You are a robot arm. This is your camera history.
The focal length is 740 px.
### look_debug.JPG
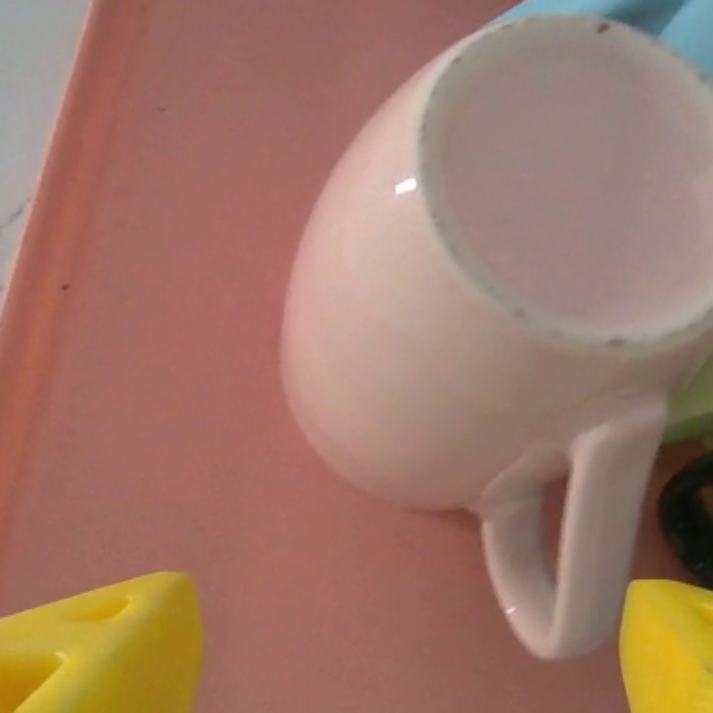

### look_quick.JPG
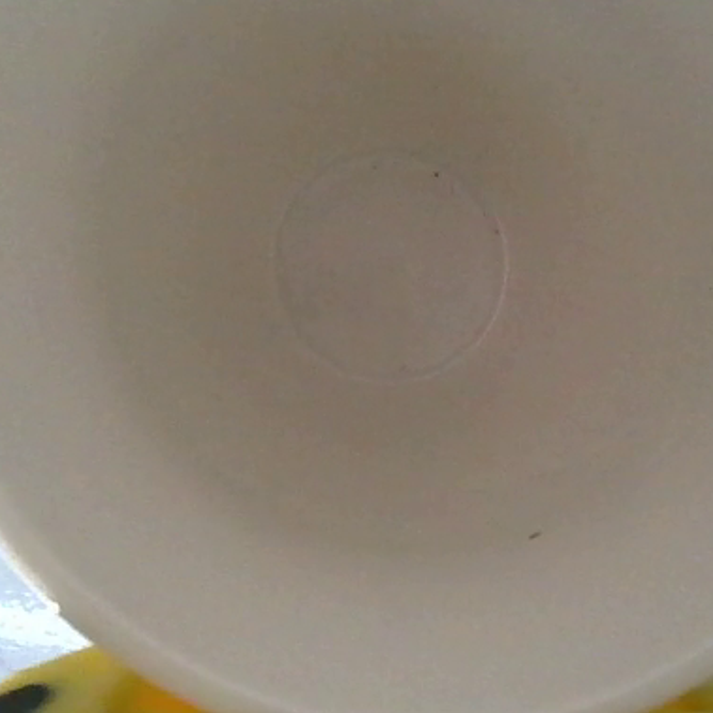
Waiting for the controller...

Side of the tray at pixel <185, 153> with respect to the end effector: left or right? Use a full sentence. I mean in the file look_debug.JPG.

Relative to the end effector, the tray at pixel <185, 153> falls on the left.

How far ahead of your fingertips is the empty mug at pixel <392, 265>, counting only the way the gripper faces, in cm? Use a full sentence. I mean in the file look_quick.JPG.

The forward offset of the empty mug at pixel <392, 265> from the gripper's fingertips along the tool axis is 6.7 centimeters.

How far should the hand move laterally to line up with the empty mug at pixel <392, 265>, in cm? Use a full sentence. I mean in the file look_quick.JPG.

To line the gripper up with the empty mug at pixel <392, 265>, it needs to move 0.4 centimeters to the left.

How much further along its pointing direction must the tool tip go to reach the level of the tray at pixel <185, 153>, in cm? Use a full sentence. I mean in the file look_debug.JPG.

Along where the gripper points, the separation between its tips and the tray at pixel <185, 153> is 13.2 centimeters.

